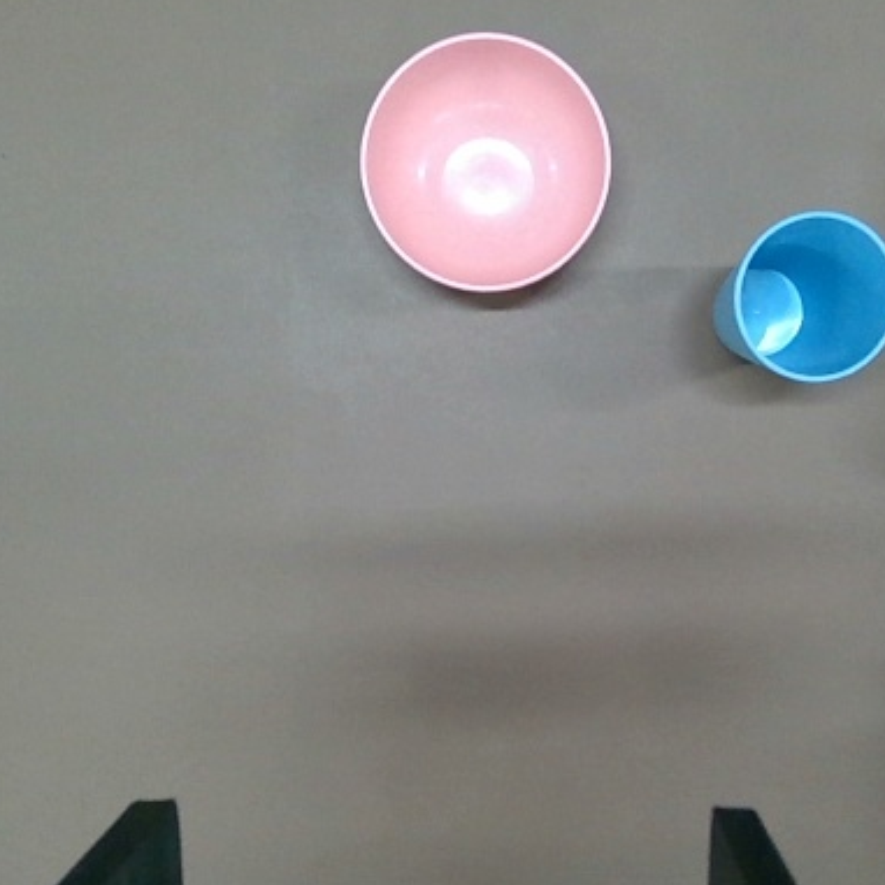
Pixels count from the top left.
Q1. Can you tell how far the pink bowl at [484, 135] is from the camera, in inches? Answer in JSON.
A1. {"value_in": 20.4}

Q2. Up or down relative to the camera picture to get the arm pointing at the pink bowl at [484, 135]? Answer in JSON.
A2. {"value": "up"}

